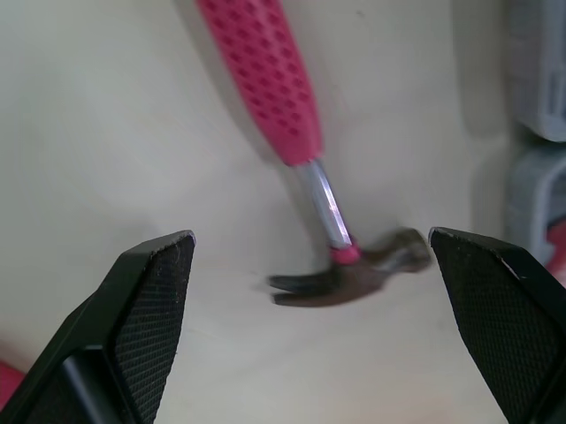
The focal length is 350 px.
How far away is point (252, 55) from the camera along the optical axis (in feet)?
0.325

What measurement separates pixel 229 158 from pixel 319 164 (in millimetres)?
33

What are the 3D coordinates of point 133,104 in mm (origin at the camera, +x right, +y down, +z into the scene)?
(-47, -34, 108)

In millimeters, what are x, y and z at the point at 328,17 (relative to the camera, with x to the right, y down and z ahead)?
(14, -62, 108)

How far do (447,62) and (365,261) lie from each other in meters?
0.081

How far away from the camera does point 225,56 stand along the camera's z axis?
0.099 metres

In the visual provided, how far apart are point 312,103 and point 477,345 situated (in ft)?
0.267

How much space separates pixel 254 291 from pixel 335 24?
10.8 centimetres

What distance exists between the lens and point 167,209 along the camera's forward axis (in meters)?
0.127

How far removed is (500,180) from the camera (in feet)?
0.492

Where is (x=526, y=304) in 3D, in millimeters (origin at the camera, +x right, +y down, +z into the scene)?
(45, 17, 63)

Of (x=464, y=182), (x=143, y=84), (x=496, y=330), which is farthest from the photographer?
(x=464, y=182)

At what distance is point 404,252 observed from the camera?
147 mm

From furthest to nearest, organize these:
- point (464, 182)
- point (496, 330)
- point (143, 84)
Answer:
point (464, 182) > point (143, 84) > point (496, 330)

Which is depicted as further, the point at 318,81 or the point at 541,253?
the point at 541,253

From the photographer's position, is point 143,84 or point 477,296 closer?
point 477,296

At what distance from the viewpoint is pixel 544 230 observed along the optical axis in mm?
158

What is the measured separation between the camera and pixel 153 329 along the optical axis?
70 millimetres

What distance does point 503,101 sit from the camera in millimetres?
129

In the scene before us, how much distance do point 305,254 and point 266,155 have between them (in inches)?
1.92

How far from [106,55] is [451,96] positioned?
0.379 feet

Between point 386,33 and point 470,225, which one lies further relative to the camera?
point 470,225

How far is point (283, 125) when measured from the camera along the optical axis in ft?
0.363
